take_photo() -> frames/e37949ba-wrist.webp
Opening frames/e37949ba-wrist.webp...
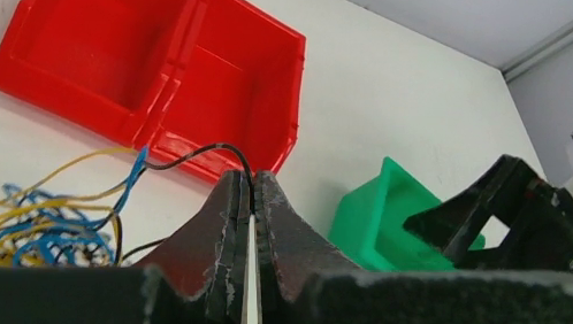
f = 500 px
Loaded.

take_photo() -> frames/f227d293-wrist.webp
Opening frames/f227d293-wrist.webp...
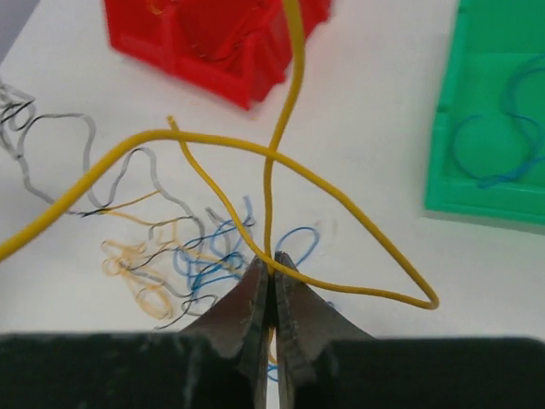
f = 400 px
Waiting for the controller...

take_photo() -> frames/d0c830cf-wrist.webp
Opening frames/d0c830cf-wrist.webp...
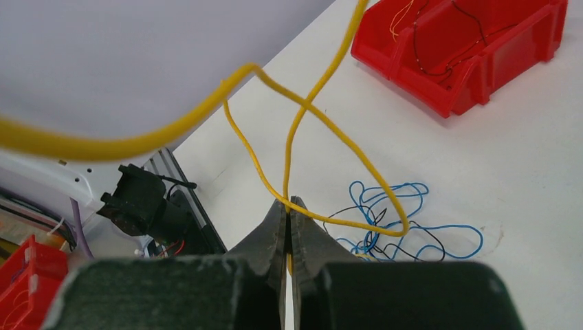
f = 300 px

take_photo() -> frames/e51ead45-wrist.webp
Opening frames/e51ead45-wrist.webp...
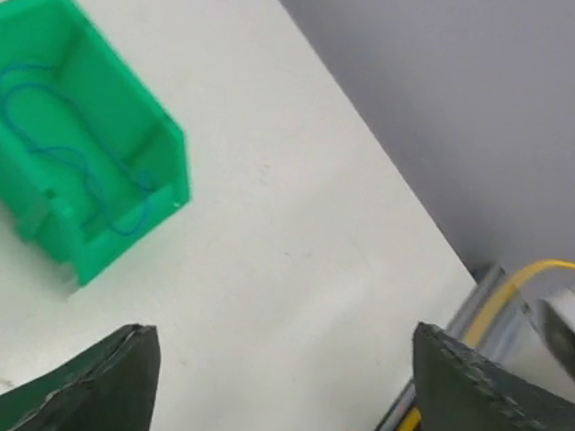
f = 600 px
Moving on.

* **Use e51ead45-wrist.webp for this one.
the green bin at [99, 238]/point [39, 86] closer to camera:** the green bin at [99, 238]
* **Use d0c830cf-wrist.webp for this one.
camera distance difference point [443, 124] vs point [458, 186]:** 6cm
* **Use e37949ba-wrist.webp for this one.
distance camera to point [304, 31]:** 65cm
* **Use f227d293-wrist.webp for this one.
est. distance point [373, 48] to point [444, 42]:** 7cm
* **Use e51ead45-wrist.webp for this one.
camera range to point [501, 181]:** 71cm
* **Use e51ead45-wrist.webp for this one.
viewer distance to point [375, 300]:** 60cm
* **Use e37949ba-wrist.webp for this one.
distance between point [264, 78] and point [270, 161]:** 13cm
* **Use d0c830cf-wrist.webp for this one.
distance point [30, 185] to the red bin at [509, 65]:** 87cm
